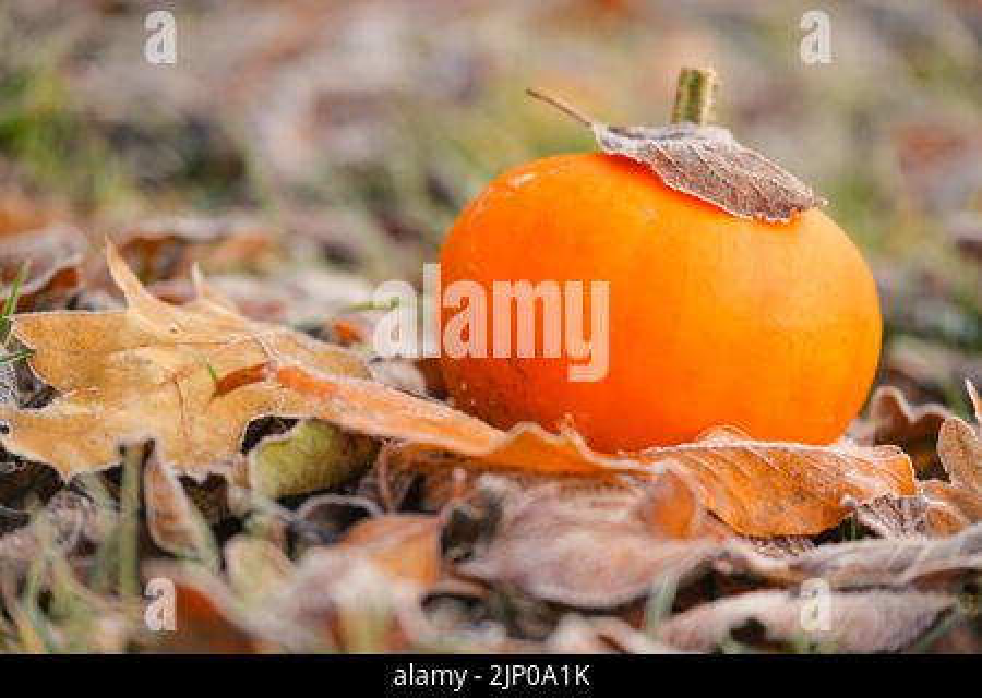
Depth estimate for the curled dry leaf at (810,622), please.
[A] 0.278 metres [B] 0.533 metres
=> [B]
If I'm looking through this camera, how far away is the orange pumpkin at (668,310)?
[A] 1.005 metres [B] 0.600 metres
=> [B]
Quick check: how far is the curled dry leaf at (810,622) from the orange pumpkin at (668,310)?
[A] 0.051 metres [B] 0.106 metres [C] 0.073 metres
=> [B]
